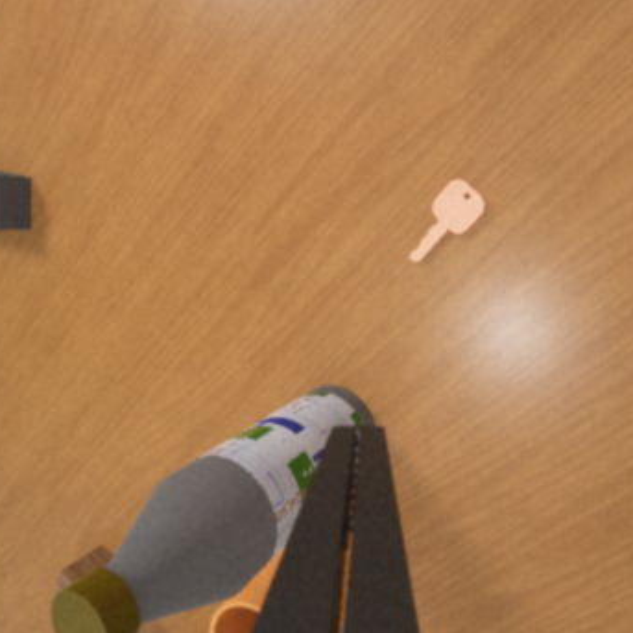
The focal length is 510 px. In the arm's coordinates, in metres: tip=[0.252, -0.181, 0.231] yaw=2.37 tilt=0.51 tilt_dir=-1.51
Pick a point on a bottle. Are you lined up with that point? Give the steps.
Bottle: pixel (207, 525)
Where the gripper would land: (484, 323)
Gap right in the image ≈ -0.083 m
Gap up in the image ≈ -0.065 m
Image right, in the arm's axes = (cos(yaw), sin(yaw)) = (cos(2.37), sin(2.37)) = (-0.717, 0.697)
Image up, in the arm's axes = (-sin(yaw), cos(yaw)) = (-0.697, -0.717)
Move = gap right × image right + gap up × image up = -0.083 × (-0.717, 0.697) + (-0.065) × (-0.697, -0.717) = (0.105, -0.011) m
New position = tip + move = (0.252, -0.181) + (0.105, -0.011) = (0.357, -0.192) m
Length of the move = √(0.105² + (-0.011)²) = 0.106 m
Lined up (within 0.02 m)? 0.106 ≥ 0.02, so no
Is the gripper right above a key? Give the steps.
Key: pixel (451, 214)
Where the gripper would land: (484, 323)
Gap right in the image ≈ -0.020 m
Gap up in the image ≈ 0.063 m
Image right, in the arm's axes = (cos(yaw), sin(yaw)) = (cos(2.37), sin(2.37)) = (-0.717, 0.697)
Image up, in the arm's axes = (-sin(yaw), cos(yaw)) = (-0.697, -0.717)
Move = gap right × image right + gap up × image up = -0.020 × (-0.717, 0.697) + 0.063 × (-0.697, -0.717) = (-0.030, -0.059) m
New position = tip + move = (0.252, -0.181) + (-0.030, -0.059) = (0.222, -0.240) m
Length of the move = √((-0.030)² + (-0.059)²) = 0.066 m
Lined up (within 0.02 m)? 0.066 ≥ 0.02, so no
